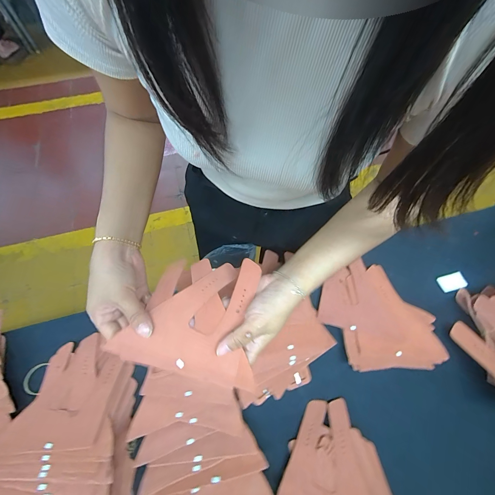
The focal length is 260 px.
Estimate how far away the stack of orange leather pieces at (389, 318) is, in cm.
48.8
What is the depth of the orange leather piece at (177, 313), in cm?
33.8
